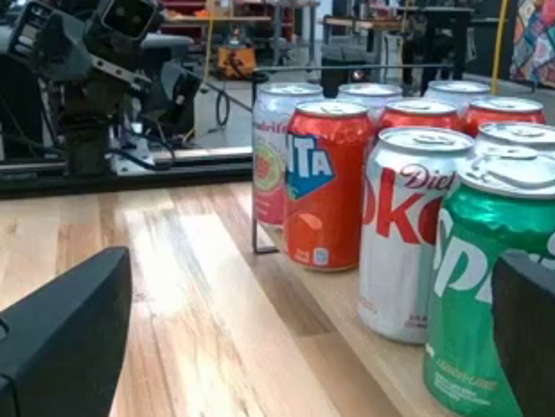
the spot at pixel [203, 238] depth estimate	61 centimeters.
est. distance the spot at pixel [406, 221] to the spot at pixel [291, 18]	498 centimeters.
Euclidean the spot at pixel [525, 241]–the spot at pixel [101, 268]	22 centimeters.
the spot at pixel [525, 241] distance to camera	26 centimeters.
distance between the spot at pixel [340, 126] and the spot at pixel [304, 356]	17 centimeters.
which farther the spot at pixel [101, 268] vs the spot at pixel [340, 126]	The spot at pixel [340, 126].
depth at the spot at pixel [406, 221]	34 centimeters.
